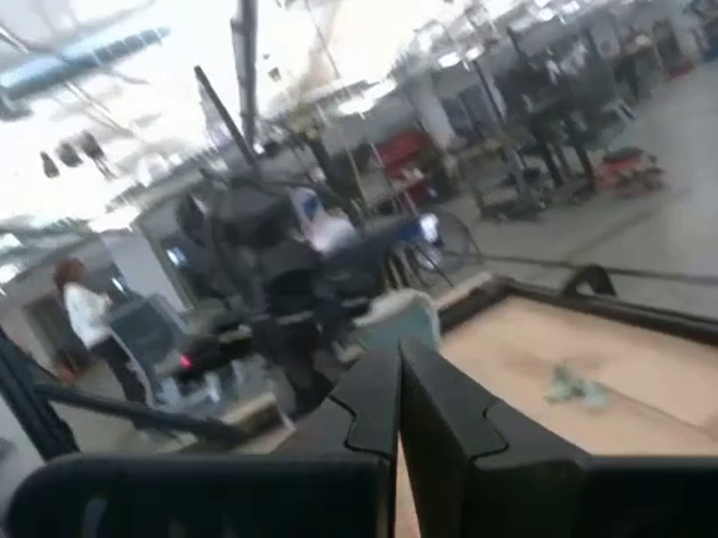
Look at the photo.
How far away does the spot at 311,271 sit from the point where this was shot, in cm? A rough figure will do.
52 centimetres
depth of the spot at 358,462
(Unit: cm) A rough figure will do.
4 centimetres
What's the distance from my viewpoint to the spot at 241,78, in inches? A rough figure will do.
154 inches
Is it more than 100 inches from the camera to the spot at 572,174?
Yes
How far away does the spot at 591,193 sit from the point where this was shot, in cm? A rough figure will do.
416 centimetres
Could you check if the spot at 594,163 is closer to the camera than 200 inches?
Yes
